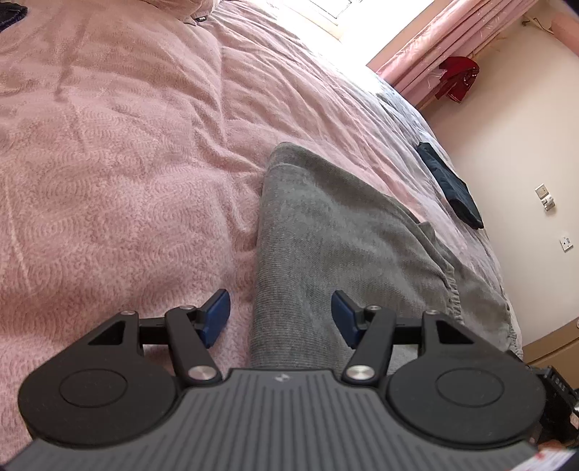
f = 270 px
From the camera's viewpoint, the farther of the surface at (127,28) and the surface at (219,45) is the surface at (219,45).
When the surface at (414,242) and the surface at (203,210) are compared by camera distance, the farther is the surface at (414,242).
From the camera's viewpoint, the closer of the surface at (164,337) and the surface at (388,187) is the surface at (164,337).
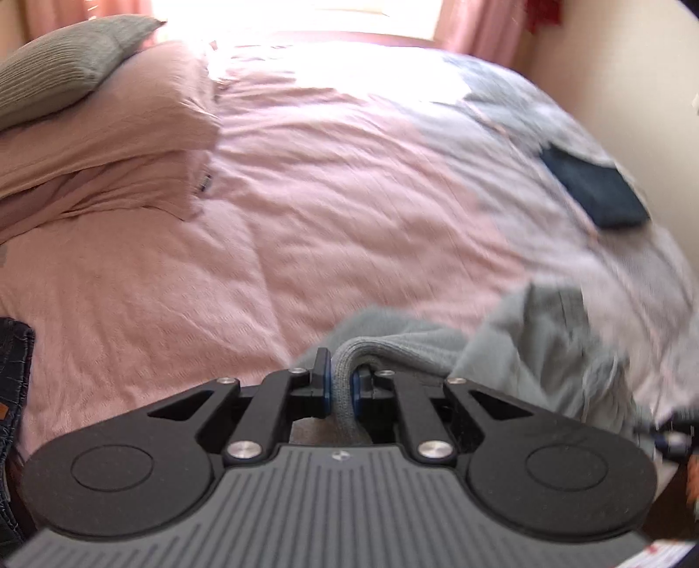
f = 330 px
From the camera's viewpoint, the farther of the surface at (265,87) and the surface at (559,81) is the surface at (559,81).
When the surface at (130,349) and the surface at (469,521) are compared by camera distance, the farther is the surface at (130,349).
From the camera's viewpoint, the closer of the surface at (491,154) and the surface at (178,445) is the surface at (178,445).
